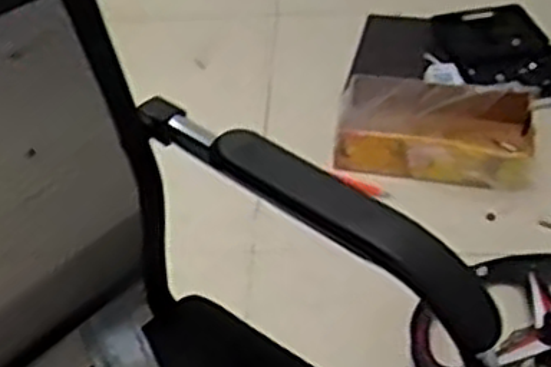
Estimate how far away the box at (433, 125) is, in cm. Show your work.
Opposite edges: (336, 125), (535, 144)
Physical size ≈ 37.8 cm
Apparent size = √((535 - 336)² + (144 - 125)²) = 200 px
Focal length ≈ 900 px
Distance from the camera = focal length × physical size / apparent size = 900 × 37.8 / 200 = 170.1 cm
